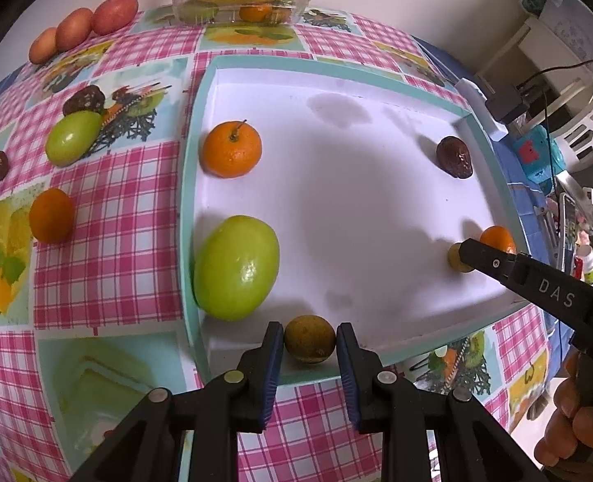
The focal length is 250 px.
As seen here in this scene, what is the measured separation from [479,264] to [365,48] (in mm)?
306

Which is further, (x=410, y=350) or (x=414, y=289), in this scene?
(x=414, y=289)

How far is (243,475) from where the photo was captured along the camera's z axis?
0.095 metres

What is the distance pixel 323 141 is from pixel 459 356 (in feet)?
0.652

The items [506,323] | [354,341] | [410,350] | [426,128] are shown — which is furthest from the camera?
[426,128]

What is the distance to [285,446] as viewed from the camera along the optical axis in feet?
0.355

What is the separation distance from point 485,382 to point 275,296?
7.75 inches

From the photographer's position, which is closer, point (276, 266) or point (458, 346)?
point (276, 266)

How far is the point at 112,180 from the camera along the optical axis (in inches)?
5.51

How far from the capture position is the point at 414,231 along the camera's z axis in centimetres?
17.5

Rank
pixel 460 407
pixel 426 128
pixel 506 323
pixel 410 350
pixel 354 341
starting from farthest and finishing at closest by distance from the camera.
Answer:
pixel 426 128 → pixel 506 323 → pixel 410 350 → pixel 354 341 → pixel 460 407

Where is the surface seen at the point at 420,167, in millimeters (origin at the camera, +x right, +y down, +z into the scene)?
(109, -68, 201)

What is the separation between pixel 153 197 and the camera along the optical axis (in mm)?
143

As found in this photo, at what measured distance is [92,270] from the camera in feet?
0.389

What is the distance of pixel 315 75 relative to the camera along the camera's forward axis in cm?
19.2

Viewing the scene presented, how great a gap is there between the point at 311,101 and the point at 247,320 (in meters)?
0.181

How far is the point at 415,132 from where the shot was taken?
0.218m

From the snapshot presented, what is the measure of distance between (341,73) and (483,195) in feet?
0.635

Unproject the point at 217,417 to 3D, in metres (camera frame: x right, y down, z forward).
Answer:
(-0.023, 0.048, 0.055)

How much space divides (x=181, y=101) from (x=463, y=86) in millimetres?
412

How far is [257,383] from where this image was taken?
0.072m

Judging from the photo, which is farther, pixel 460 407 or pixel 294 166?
pixel 294 166

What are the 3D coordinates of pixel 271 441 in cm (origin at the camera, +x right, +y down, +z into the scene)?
(-1.5, 11.1, 10.8)
